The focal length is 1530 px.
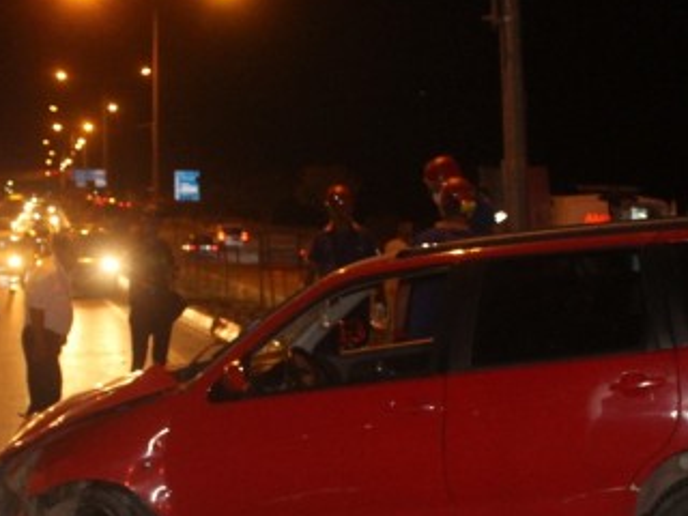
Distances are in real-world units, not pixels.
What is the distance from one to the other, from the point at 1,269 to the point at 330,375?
3310 centimetres

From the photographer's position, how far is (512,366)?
693cm

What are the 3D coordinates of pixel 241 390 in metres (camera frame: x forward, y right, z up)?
(7.23, -0.48, -0.62)

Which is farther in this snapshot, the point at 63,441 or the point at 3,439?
the point at 3,439

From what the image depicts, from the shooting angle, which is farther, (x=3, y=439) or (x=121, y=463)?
(x=3, y=439)

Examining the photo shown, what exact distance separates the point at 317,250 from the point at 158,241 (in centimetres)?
216

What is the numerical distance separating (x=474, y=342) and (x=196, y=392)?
1.34 meters

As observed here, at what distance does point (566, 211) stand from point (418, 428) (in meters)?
25.5

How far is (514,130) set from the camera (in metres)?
11.9

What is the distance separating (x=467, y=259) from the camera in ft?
23.7

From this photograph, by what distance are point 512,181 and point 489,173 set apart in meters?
16.8

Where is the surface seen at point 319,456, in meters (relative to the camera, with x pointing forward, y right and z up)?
(7.00, -0.11, -0.91)

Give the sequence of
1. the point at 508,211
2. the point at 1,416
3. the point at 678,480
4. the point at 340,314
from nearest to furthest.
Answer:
the point at 678,480 → the point at 340,314 → the point at 508,211 → the point at 1,416

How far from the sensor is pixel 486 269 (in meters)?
7.16

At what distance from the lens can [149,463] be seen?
7.20 meters

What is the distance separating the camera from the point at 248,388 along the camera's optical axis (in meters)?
7.24

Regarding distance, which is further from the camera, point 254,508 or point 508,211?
point 508,211

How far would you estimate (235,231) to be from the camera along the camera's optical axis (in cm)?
5524

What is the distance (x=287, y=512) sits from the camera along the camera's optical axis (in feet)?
23.1

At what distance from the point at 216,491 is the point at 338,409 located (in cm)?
70

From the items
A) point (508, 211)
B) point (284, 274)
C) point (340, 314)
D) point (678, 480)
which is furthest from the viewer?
point (284, 274)

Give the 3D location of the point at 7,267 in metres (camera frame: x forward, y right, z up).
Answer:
(39.25, -8.51, -0.26)

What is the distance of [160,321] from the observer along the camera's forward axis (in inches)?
554
